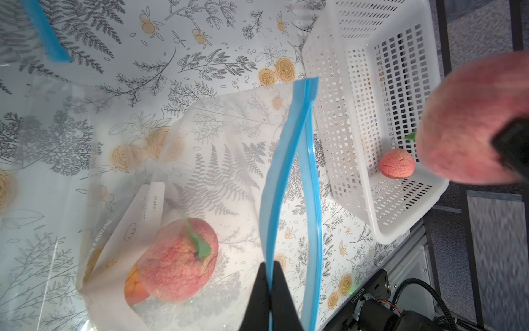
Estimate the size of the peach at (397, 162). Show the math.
Real size ≈ 6.0 cm
Opposite edges: (397, 148), (397, 178)
Apparent size = 178 − 148 = 30 px
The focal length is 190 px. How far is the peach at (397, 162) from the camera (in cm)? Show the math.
Depth = focal length × real size / apparent size = 190 × 6.0 / 30 = 38.0 cm
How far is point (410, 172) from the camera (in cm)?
38.1
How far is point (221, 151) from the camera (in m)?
0.257
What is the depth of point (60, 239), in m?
0.183
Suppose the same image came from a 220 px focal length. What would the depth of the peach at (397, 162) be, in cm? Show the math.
Depth = focal length × real size / apparent size = 220 × 6.0 / 30 = 44.0 cm
